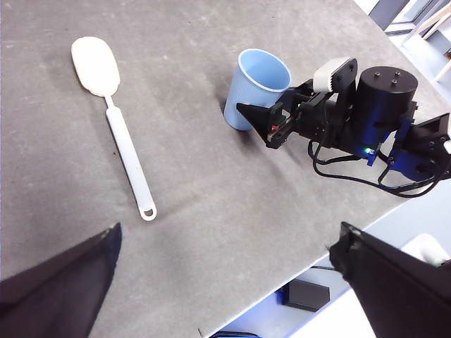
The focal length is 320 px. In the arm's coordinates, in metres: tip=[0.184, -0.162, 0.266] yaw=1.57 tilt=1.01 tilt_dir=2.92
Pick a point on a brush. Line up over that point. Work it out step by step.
Brush: pixel (116, 126)
Spot straight below the gripper: (147, 331)
Error right in the image ~ -0.079 m
Error up in the image ~ 0.236 m
Image right, in the arm's axes = (cos(yaw), sin(yaw)) = (cos(1.57), sin(1.57)) = (0.001, 1.000)
Image up, in the arm's axes = (-sin(yaw), cos(yaw)) = (-1.000, 0.001)
Move = error right * image right + error up * image up = -0.079 * (0.001, 1.000) + 0.236 * (-1.000, 0.001) = (-0.236, -0.079) m
Target = tip + move = (0.184, -0.162) + (-0.236, -0.079) = (-0.052, -0.241) m
Distance to move = sqrt((-0.236)**2 + (-0.079)**2) = 0.249 m
Lined up already (within 0.02 m)? 0.249 >= 0.02, so no
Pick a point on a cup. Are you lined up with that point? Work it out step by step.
Cup: pixel (255, 88)
Spot straight below the gripper: (147, 331)
Error right in the image ~ 0.087 m
Error up in the image ~ 0.283 m
Image right, in the arm's axes = (cos(yaw), sin(yaw)) = (cos(1.57), sin(1.57)) = (0.001, 1.000)
Image up, in the arm's axes = (-sin(yaw), cos(yaw)) = (-1.000, 0.001)
Move = error right * image right + error up * image up = 0.087 * (0.001, 1.000) + 0.283 * (-1.000, 0.001) = (-0.283, 0.087) m
Target = tip + move = (0.184, -0.162) + (-0.283, 0.087) = (-0.099, -0.075) m
Distance to move = sqrt((-0.283)**2 + 0.087**2) = 0.296 m
Lined up (within 0.02 m)? 0.296 >= 0.02, so no
